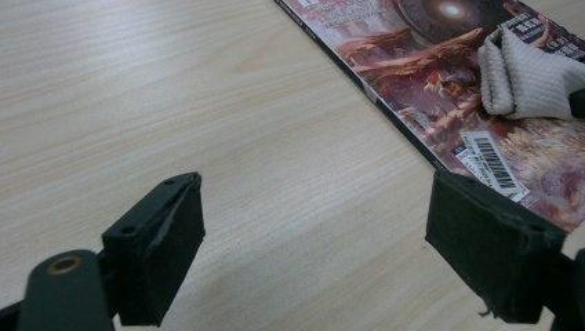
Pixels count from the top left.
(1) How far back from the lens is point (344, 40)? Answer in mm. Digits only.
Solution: 202
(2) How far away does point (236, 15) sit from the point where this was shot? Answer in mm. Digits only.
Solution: 215
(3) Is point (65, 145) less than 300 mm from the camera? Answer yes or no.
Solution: Yes
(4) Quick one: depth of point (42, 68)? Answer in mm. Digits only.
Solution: 170
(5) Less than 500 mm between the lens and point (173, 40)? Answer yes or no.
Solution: Yes
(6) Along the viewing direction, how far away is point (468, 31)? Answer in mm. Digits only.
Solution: 224
